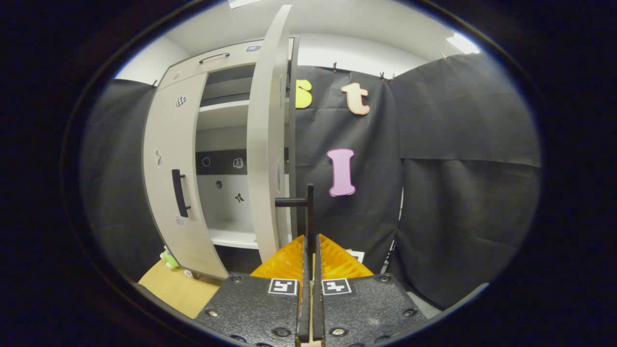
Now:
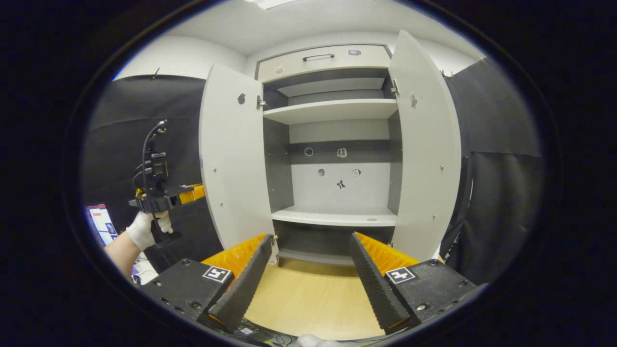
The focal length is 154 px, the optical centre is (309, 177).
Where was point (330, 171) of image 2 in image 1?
[227, 183]
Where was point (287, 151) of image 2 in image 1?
hidden
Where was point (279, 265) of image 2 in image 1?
[195, 278]
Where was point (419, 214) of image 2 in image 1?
hidden
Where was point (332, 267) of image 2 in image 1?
hidden
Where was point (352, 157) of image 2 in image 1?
hidden
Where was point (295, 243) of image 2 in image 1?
hidden
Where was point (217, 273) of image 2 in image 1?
on the gripper
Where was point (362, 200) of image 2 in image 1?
hidden
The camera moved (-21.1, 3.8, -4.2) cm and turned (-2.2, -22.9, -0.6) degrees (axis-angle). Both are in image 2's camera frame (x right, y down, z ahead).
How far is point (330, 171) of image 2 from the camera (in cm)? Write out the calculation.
Same point in image 1: (227, 183)
Lens distortion: too large to triangulate
Estimated depth: about 80.2 cm
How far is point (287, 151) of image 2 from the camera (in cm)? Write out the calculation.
Same point in image 1: hidden, so can't triangulate
Estimated depth: about 79.5 cm
